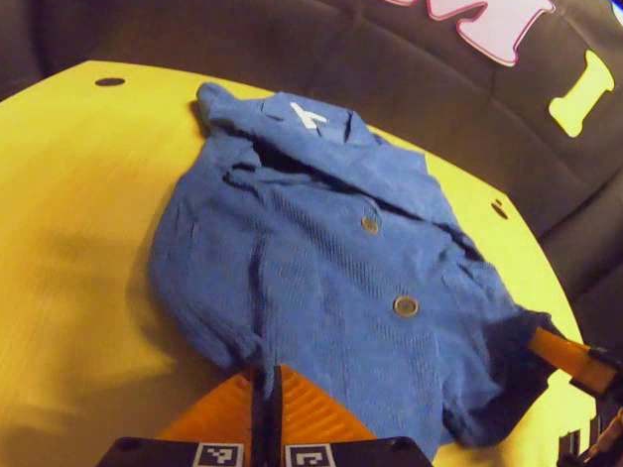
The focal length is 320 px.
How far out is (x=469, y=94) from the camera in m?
0.513

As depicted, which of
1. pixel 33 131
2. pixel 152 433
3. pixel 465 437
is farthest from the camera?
pixel 33 131

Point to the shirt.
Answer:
(325, 264)

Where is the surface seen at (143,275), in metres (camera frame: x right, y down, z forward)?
(-0.126, 0.034, 0.212)

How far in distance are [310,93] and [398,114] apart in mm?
177

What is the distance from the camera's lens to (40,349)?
13.6 centimetres

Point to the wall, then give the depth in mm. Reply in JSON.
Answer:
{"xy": [226, 26], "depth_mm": 434}

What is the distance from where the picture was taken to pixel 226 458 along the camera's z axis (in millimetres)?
64

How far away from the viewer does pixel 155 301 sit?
0.657 ft

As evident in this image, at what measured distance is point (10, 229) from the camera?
0.182 meters

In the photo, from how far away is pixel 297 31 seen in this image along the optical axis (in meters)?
0.456

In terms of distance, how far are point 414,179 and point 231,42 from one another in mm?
417

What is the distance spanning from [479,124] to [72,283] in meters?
0.723

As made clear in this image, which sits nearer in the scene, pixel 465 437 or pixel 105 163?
pixel 465 437

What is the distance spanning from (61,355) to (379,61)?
624 millimetres

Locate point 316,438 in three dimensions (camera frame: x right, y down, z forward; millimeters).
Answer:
(4, 74, 82)

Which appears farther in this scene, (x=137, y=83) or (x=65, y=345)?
(x=137, y=83)

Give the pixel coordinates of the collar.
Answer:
[315, 130]

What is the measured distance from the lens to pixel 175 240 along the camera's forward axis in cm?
23.6

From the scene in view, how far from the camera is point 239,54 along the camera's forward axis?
1.600ft
